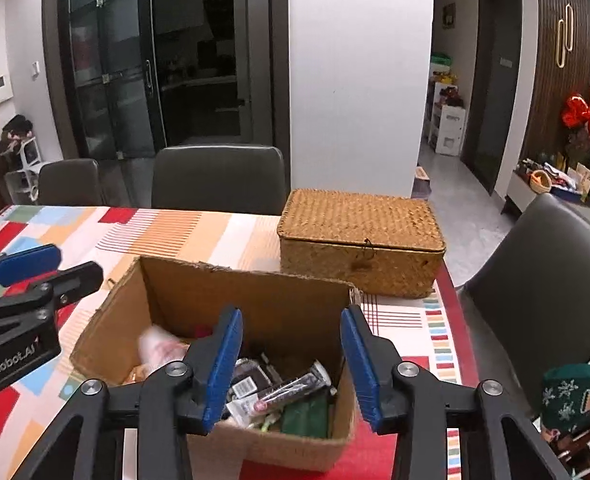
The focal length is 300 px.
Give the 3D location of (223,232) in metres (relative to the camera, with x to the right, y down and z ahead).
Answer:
(-0.145, -0.014, 0.589)

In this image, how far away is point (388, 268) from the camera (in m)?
0.42

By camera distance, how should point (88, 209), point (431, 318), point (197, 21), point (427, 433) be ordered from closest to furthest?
point (427, 433) → point (431, 318) → point (88, 209) → point (197, 21)

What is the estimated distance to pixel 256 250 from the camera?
544 mm

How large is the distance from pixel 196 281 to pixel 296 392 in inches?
6.01

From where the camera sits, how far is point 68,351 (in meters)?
0.34

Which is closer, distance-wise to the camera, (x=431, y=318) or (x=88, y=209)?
(x=431, y=318)

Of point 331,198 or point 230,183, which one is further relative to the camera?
point 230,183

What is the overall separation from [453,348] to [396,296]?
4.95 inches

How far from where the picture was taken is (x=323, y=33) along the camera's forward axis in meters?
0.99

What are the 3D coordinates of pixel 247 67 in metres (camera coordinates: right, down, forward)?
(-0.245, -0.897, 1.338)

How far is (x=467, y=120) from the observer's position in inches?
107.43

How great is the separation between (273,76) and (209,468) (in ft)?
4.26

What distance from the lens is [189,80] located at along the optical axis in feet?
4.62

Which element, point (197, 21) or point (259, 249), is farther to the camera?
point (197, 21)

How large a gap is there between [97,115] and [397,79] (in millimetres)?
1718

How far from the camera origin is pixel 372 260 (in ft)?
1.36

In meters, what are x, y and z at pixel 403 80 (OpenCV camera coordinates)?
(0.462, -0.667, 1.059)

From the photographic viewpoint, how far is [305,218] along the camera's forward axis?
46.0 cm

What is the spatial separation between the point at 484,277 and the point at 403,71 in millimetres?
886

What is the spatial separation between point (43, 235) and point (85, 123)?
1354 millimetres

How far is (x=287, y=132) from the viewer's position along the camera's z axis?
1.28m

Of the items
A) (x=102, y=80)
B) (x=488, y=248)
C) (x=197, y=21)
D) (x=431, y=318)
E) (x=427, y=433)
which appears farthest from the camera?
(x=488, y=248)
